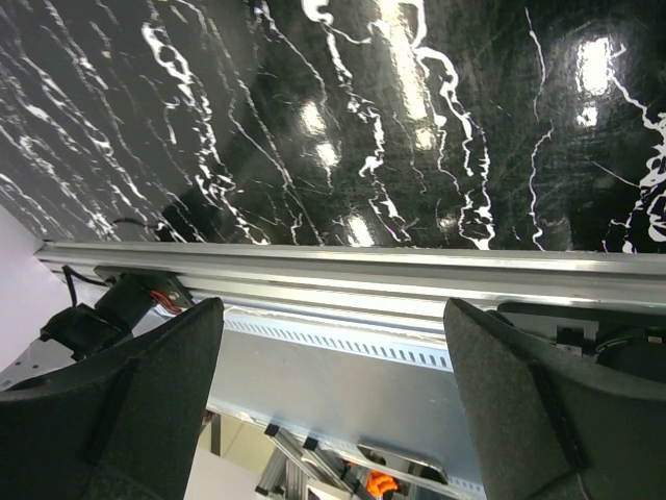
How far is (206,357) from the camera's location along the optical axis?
132mm

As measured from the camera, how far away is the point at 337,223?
33.4cm

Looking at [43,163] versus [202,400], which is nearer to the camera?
[202,400]

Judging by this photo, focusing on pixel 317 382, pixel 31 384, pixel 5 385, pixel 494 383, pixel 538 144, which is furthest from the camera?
pixel 317 382

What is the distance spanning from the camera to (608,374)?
79 millimetres

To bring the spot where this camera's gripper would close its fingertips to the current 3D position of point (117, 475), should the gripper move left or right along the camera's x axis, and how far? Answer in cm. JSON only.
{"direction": "left", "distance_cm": 4.2}

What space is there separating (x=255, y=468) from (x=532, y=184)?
2918 millimetres

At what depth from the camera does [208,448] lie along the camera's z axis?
9.095 ft

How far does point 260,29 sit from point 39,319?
787 millimetres

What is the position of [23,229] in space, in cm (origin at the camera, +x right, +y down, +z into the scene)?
(-57.6, -4.5, 73.9)

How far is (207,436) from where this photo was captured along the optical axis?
280.8 centimetres

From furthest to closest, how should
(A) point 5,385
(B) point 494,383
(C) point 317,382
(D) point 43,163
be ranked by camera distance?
1. (C) point 317,382
2. (D) point 43,163
3. (A) point 5,385
4. (B) point 494,383

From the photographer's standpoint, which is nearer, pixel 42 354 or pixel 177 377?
pixel 177 377

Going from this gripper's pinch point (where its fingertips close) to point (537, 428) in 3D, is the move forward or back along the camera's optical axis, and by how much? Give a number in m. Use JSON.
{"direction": "back", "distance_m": 0.069}

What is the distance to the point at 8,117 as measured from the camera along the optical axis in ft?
1.429

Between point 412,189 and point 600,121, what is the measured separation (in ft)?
0.371

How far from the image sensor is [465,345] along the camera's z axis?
12.6 cm

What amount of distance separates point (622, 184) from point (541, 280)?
0.095 metres

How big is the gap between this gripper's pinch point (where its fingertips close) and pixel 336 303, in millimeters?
275

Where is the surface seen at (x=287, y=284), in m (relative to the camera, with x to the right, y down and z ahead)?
(-0.053, 0.033, 0.440)

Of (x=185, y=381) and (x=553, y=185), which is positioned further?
(x=553, y=185)

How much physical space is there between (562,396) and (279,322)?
453 millimetres

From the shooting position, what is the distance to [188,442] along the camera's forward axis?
0.116m

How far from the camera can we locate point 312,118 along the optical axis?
0.886 ft

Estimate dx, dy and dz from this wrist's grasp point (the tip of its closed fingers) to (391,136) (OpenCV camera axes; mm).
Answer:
(36, -93, 105)

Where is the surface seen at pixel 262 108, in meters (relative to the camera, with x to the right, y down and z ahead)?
(-0.052, -0.101, 0.282)

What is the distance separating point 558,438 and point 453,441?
530 millimetres
